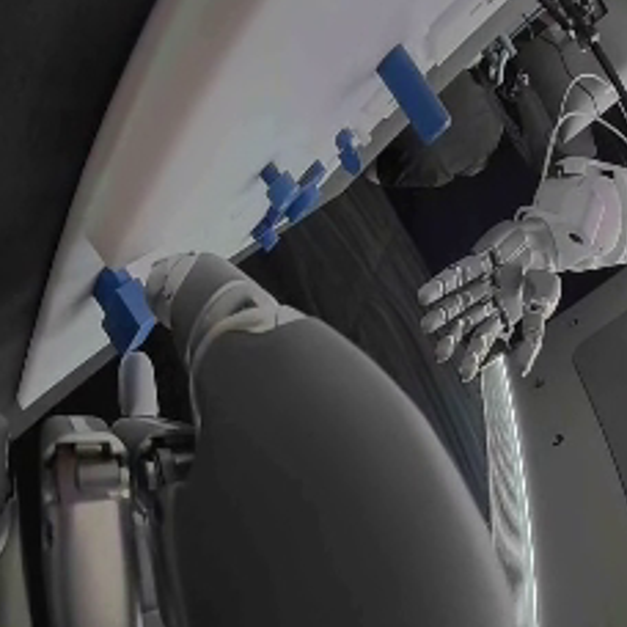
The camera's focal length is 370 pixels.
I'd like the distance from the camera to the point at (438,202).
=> 2544 millimetres
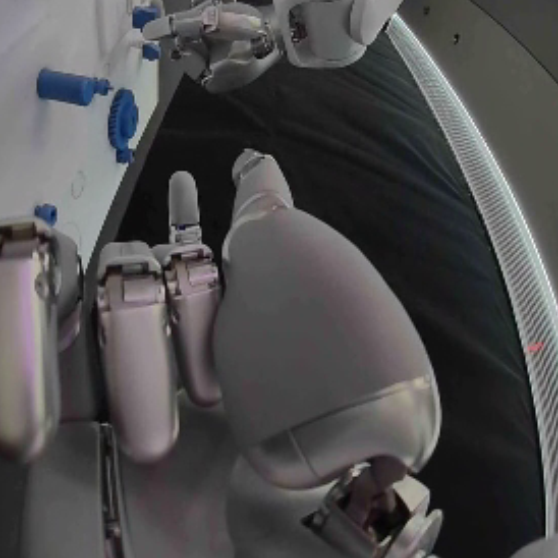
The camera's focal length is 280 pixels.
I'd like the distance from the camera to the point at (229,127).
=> 954 millimetres
